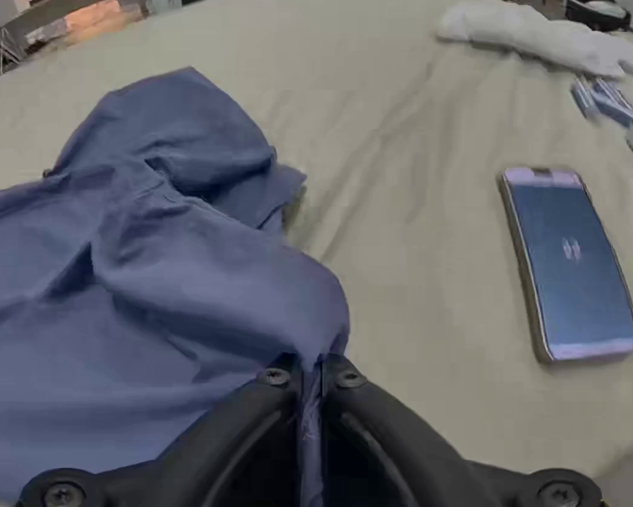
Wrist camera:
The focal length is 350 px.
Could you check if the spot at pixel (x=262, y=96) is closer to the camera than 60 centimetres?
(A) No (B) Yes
B
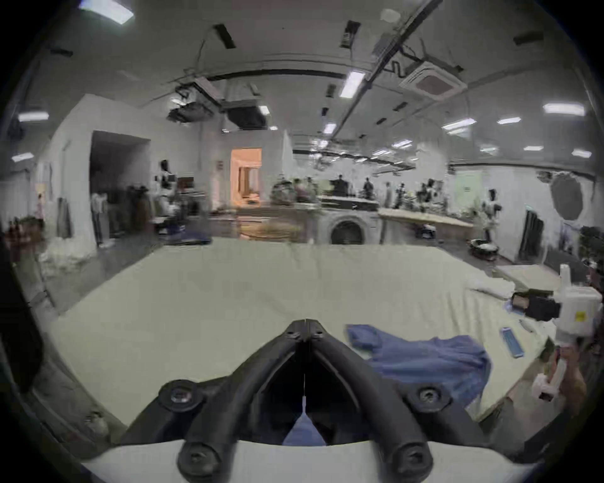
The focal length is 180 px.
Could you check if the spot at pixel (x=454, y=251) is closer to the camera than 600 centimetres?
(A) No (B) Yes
B
